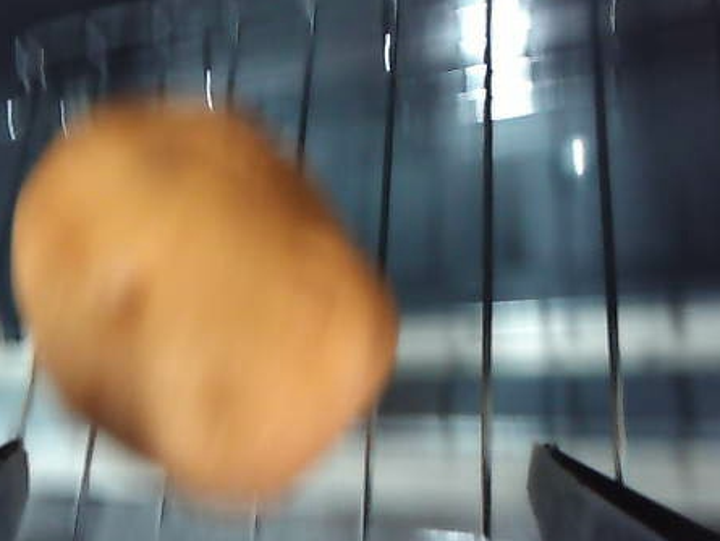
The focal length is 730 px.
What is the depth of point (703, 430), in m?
0.196
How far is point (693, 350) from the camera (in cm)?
20.1
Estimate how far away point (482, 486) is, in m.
0.213
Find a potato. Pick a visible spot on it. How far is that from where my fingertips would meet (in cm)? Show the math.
Where the fingertips would meet: at (292, 459), depth ≈ 13.4 cm
Potato: at (201, 297), depth ≈ 10.2 cm
Ahead = object depth − fingertip depth = 10.2 − 13.4 = -3.2 cm
Right of the fingertips ≈ -1.3 cm
Down from the fingertips ≈ -2.9 cm
Distance = √(ahead² + right² + down²) = √((-3.2)² + (-1.3)² + (-2.9)²) = 4.5 cm
